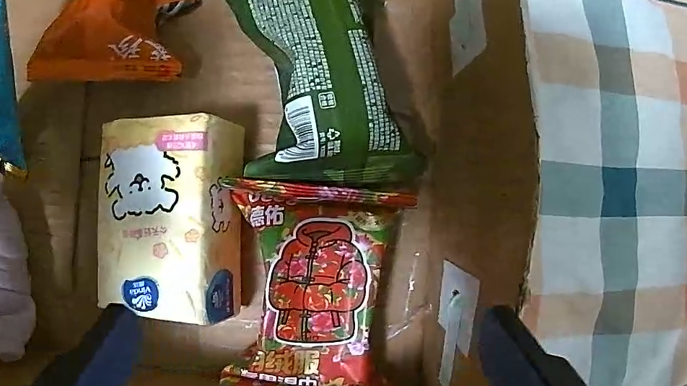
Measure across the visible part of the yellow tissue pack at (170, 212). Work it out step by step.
Actual size ≈ 9.1 cm
Edges: (168, 322), (172, 115)
Size in pixels = √((172 - 168)² + (322 - 115)²) = 207 px
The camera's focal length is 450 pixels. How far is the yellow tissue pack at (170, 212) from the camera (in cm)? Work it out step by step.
Distance from the camera = focal length · actual size / size in pixels = 450 · 9.1 / 207 = 19.8 cm
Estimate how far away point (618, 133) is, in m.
0.213
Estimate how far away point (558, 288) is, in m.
0.215
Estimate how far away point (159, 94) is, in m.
0.235
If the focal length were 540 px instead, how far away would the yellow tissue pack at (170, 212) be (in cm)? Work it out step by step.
Distance from the camera = focal length · actual size / size in pixels = 540 · 9.1 / 207 = 23.7 cm
